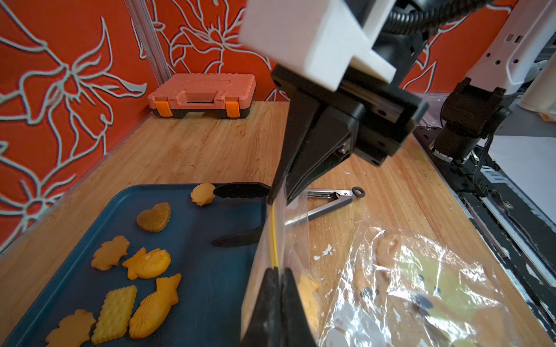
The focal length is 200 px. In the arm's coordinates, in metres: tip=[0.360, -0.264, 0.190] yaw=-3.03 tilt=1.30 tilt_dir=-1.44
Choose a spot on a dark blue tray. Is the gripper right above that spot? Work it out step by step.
Dark blue tray: at (203, 321)
Spot straight below the gripper: (281, 277)
Error right in the picture ≈ -0.098 m
Error up in the picture ≈ 0.017 m (measured in the arm's xy plane; from this camera angle, the point appears below the landing spot)
Picture right, in the arm's axes = (cos(yaw), sin(yaw)) = (cos(-3.03), sin(-3.03)) = (-0.994, -0.111)
Picture up, in the arm's axes = (-sin(yaw), cos(yaw)) = (0.111, -0.994)
Move = error right * picture right + error up * picture up = -0.098 * (-0.994, -0.111) + 0.017 * (0.111, -0.994) = (0.099, -0.006) m
Goal = tip + move = (0.360, -0.264) + (0.099, -0.006) = (0.459, -0.270) m
Distance to move = sqrt(0.099^2 + (-0.006)^2) = 0.099 m
Lined up (within 0.02 m)? 0.099 >= 0.02, so no
